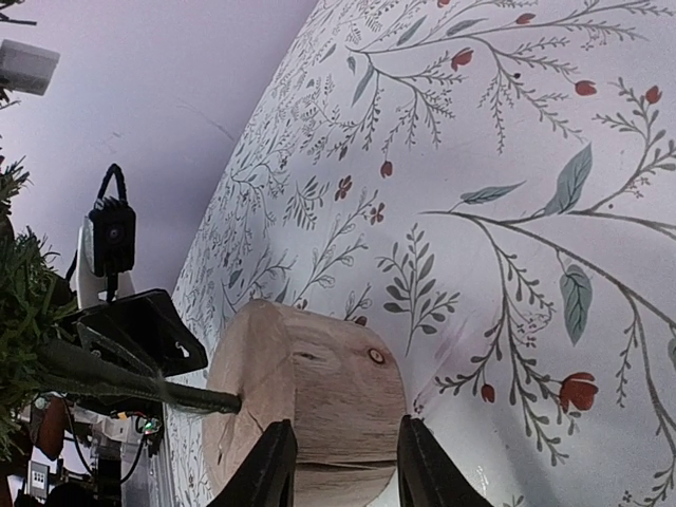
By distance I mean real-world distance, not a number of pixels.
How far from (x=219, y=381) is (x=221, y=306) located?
0.202m

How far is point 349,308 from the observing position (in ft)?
0.583

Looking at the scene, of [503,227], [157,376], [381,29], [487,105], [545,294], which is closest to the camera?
[545,294]

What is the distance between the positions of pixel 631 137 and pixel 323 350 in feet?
0.414

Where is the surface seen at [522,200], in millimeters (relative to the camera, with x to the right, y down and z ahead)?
(65, -18, 116)

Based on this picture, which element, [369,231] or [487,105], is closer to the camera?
[487,105]

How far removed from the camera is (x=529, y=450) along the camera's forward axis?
0.084 m

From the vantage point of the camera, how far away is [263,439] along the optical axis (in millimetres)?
80

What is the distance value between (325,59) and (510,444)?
0.370 m

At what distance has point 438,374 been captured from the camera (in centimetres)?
12.2

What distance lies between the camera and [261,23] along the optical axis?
1.747 feet

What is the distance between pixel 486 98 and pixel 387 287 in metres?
0.098

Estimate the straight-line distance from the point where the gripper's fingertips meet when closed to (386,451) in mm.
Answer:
31

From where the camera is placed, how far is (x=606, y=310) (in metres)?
0.081

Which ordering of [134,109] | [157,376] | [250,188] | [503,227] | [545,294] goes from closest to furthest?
1. [545,294]
2. [503,227]
3. [157,376]
4. [250,188]
5. [134,109]

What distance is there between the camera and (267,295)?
26.2 cm

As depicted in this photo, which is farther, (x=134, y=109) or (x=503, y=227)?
(x=134, y=109)

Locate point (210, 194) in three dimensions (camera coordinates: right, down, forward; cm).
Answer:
(-23.6, -10.5, 62.6)

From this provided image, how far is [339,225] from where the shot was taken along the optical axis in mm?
212

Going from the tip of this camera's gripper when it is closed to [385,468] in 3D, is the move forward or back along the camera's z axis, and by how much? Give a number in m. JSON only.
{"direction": "forward", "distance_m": 0.020}

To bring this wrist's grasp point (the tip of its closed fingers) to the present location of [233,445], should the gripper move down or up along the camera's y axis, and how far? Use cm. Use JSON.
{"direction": "down", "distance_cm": 2.4}

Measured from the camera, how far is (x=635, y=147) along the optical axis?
0.272ft

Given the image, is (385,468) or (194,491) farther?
(194,491)

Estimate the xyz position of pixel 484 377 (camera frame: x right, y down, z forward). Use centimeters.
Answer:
(4.7, 4.1, 10.7)

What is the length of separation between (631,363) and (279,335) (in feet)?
0.365

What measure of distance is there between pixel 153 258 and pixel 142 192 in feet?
0.425

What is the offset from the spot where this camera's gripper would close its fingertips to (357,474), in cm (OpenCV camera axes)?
(0.5, 2.5, 1.5)
